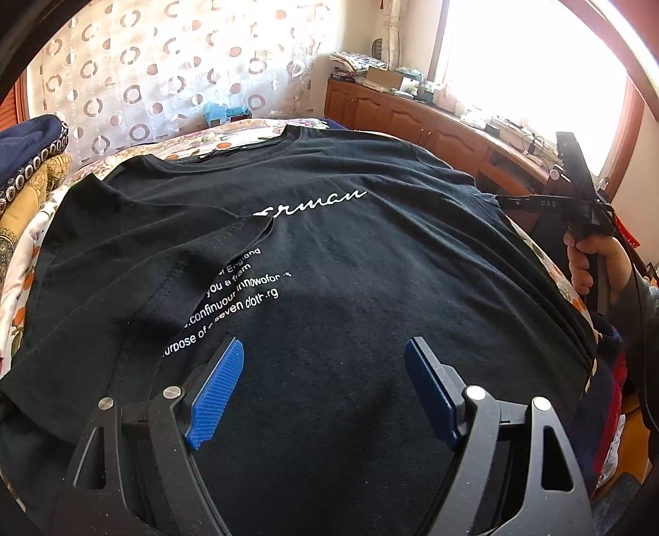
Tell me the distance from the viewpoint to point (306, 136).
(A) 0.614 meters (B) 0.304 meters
(B)

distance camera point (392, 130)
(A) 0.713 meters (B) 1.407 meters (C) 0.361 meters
(B)

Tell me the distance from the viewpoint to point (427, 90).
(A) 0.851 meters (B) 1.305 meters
(B)

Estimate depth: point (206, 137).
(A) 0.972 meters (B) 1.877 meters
(A)

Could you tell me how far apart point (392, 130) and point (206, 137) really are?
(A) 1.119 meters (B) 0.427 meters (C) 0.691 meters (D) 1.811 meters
(A)

